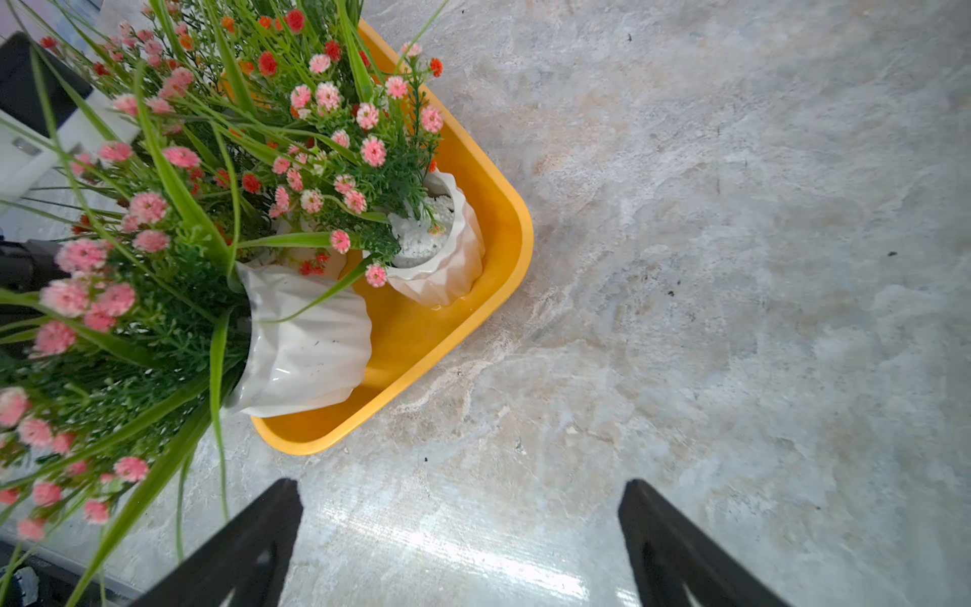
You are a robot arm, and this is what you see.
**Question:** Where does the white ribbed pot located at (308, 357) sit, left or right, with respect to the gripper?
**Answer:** left

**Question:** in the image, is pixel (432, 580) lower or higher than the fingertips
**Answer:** lower

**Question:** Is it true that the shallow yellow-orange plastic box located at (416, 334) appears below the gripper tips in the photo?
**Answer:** no

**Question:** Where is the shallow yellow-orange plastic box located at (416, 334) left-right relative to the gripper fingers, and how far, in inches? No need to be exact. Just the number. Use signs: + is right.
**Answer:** -2

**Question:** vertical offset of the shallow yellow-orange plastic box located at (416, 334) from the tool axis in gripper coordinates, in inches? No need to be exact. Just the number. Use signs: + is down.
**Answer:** 3

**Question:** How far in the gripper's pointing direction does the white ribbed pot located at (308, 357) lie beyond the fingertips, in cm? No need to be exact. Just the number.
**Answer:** 12

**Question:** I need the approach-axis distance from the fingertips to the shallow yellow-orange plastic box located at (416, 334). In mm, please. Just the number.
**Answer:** 223

